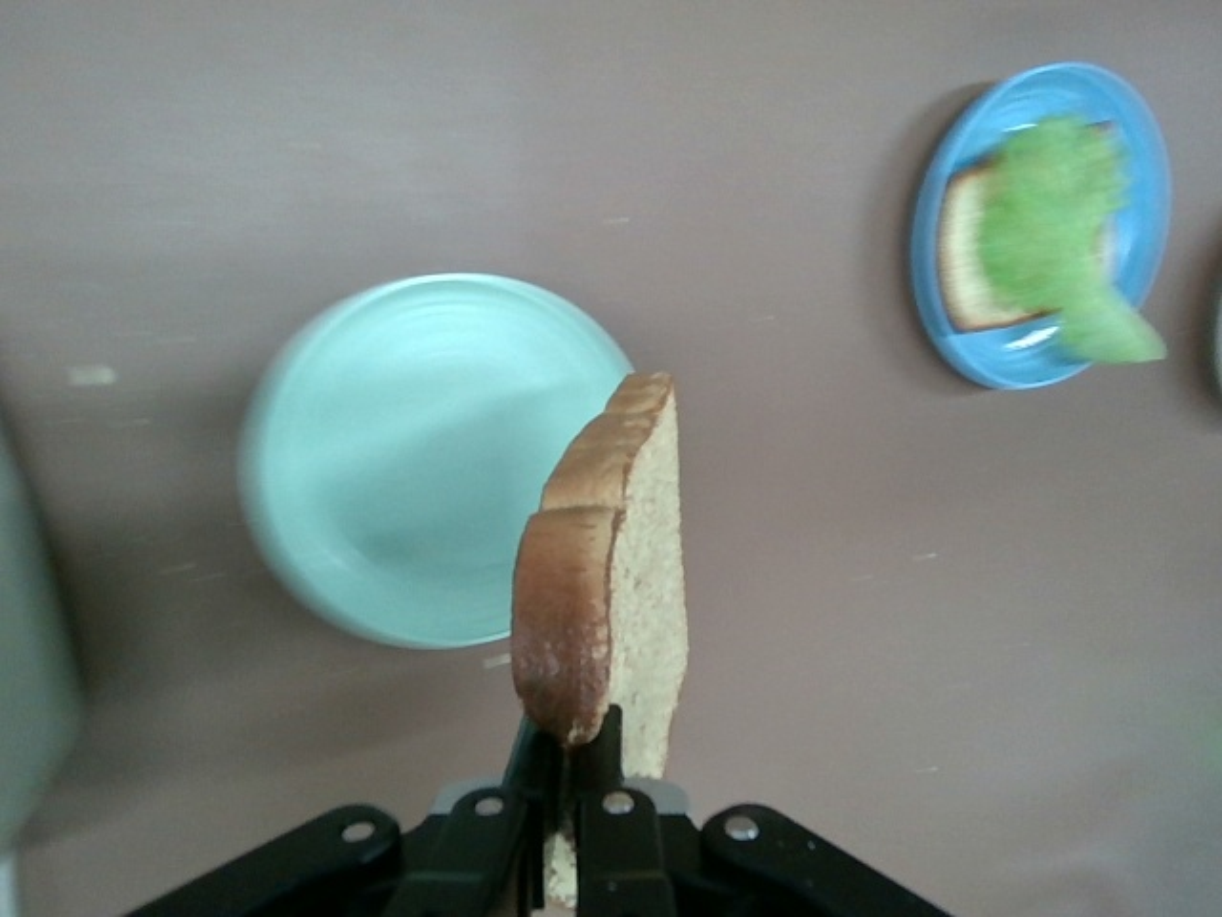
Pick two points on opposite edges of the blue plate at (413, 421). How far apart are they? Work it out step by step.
Real size: about 19.8 cm
Edges: (332, 620), (491, 277)
Apparent size = sqrt((491 - 332)^2 + (620 - 277)^2) = 378 px
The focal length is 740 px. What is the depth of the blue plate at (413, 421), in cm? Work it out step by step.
Distance = focal length * real size / apparent size = 740 * 19.8 / 378 = 38.8 cm
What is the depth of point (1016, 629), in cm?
58.3
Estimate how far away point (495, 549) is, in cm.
42.3
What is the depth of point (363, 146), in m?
0.357
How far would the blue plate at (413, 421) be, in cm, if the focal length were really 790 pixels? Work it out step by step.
Distance = focal length * real size / apparent size = 790 * 19.8 / 378 = 41.4 cm
